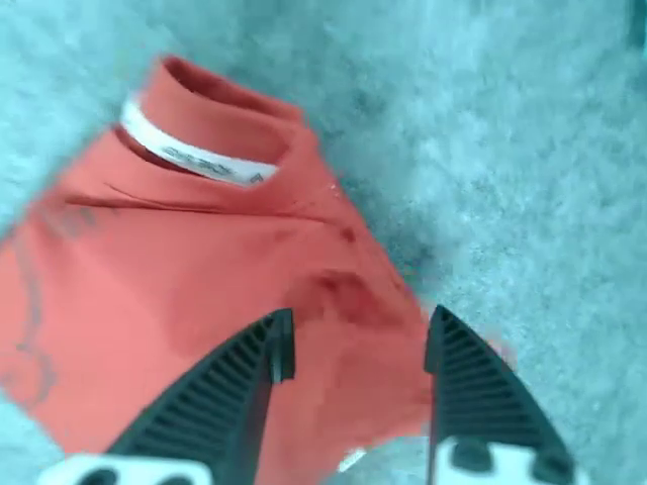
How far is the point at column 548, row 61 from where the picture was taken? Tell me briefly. Roughly 141 mm.
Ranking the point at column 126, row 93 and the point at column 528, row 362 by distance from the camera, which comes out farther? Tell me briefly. The point at column 528, row 362 is farther.
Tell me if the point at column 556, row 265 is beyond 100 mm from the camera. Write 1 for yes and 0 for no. 1
